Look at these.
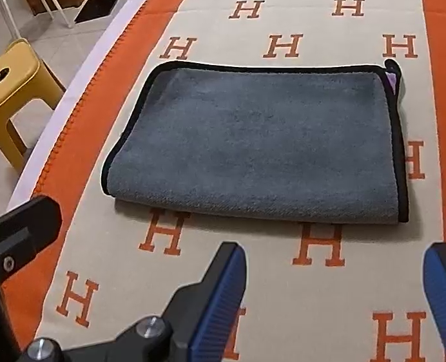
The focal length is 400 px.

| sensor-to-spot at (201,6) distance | 576 millimetres |
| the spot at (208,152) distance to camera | 398 millimetres |
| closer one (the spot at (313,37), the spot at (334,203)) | the spot at (334,203) |
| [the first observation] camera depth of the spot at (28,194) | 459 millimetres |
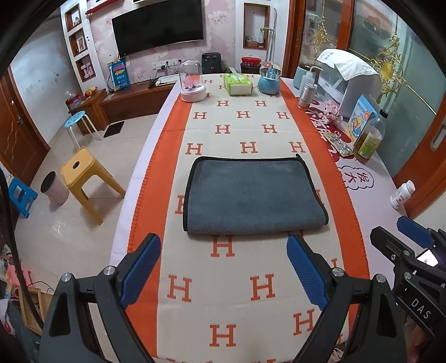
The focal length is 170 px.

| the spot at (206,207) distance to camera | 336 millimetres |
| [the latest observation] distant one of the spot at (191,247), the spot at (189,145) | the spot at (189,145) |
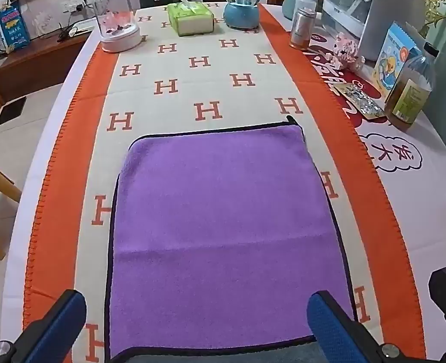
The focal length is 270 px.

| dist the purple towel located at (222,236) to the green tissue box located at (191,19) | 562 millimetres |
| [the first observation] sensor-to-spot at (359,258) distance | 317 millimetres |
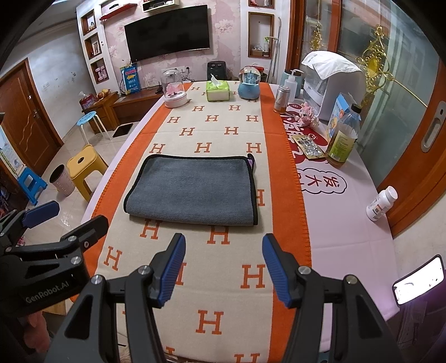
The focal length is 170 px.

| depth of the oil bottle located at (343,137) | 362 millimetres |
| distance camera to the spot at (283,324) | 223 millimetres |
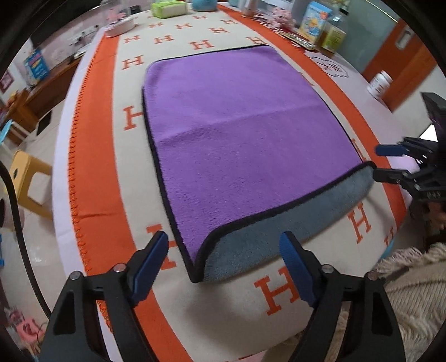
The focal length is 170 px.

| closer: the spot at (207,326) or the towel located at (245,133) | the spot at (207,326) |
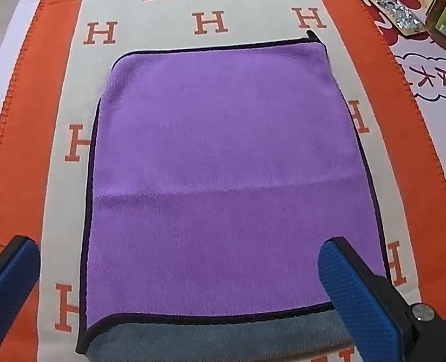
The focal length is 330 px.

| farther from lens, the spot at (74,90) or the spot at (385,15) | the spot at (385,15) |
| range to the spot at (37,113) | 343 millimetres |
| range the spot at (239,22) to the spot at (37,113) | 289 millimetres |
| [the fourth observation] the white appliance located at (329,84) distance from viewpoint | 447 millimetres |
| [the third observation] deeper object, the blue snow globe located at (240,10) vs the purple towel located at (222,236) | the blue snow globe |
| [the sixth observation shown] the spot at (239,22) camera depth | 418 millimetres |
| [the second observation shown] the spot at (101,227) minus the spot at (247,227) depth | 789 millimetres |
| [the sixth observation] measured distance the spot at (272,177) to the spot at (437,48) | 398 millimetres |
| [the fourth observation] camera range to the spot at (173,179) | 406 millimetres |
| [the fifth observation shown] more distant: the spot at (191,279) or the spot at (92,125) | the spot at (92,125) |
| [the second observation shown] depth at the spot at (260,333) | 217 millimetres |
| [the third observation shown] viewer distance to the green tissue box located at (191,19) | 586 millimetres |
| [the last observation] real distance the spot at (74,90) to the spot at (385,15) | 498 millimetres |
